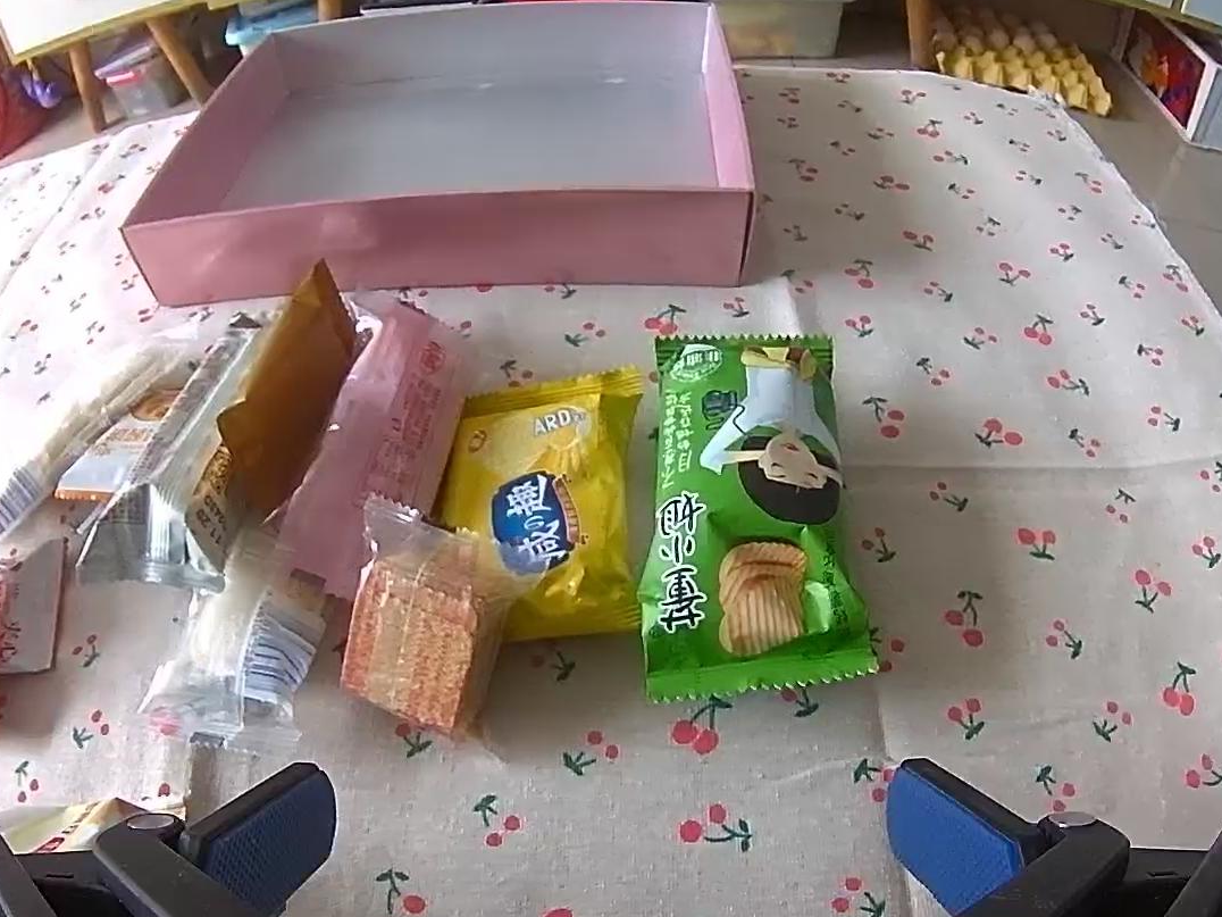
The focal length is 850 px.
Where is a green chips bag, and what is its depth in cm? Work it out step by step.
Location: (753, 520)
Endpoints: (656, 521), (842, 501)
Apparent span = sqrt((842 - 656)^2 + (521 - 501)^2) = 187 px
True span ≈ 4.9 cm
Depth = focal length * true span / apparent span = 850 * 4.9 / 187 = 22.3 cm
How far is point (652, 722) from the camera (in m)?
0.223
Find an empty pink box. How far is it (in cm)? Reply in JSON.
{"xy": [452, 123], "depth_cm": 39.1}
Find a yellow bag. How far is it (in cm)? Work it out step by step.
Location: (549, 498)
Endpoints: (439, 500), (625, 504)
Apparent span = sqrt((625 - 439)^2 + (504 - 500)^2) = 186 px
True span ≈ 5.5 cm
Depth = focal length * true span / apparent span = 850 * 5.5 / 186 = 25.1 cm
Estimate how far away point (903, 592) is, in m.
0.241
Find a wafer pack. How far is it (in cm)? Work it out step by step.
Location: (424, 634)
Endpoints: (377, 706), (454, 533)
Apparent span = sqrt((454 - 377)^2 + (706 - 533)^2) = 189 px
True span ≈ 4.9 cm
Depth = focal length * true span / apparent span = 850 * 4.9 / 189 = 22.0 cm
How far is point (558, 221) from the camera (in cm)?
29.1
